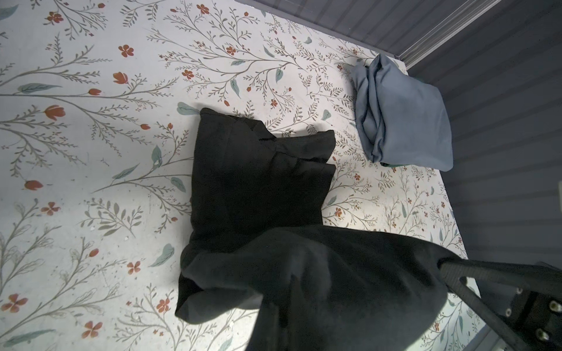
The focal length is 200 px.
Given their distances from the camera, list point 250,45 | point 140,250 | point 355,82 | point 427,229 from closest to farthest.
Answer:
point 140,250 < point 250,45 < point 355,82 < point 427,229

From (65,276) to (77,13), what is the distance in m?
0.284

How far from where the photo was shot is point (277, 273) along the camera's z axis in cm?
9.4

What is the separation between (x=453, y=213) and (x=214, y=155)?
2.252 ft

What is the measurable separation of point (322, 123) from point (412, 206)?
28.8 cm

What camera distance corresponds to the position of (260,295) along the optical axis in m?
0.087

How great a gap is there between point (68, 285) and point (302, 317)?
243 mm

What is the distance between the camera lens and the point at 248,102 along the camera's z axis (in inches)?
12.77

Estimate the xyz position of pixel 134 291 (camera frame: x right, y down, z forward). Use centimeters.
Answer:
(-15.3, 11.3, 20.5)

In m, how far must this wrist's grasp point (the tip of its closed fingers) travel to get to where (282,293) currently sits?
0.014

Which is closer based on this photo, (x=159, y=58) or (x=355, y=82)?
(x=159, y=58)

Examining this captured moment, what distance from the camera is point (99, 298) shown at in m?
0.192

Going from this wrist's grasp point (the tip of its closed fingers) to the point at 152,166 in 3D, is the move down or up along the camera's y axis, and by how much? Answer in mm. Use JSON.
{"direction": "up", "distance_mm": 61}

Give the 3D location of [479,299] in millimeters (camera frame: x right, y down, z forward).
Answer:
(164, 96, 163)

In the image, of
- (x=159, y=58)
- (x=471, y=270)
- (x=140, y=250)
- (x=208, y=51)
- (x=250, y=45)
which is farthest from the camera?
(x=250, y=45)

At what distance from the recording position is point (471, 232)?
0.543 meters

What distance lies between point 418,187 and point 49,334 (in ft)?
2.099

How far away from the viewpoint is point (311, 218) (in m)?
0.302

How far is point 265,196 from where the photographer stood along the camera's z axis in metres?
0.282

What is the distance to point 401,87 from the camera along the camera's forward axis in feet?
1.413

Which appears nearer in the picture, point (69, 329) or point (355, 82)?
point (69, 329)

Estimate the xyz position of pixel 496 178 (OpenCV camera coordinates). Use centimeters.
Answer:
(54.3, 0.6, 49.6)

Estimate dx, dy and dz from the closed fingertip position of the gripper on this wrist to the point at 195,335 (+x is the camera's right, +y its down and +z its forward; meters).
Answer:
(-0.095, 0.115, 0.125)

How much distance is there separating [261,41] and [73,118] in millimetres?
302

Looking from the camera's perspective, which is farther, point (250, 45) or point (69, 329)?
point (250, 45)

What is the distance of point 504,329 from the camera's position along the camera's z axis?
0.151m

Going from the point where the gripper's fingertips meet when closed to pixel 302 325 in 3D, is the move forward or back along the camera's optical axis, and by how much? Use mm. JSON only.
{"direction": "back", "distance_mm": 29}
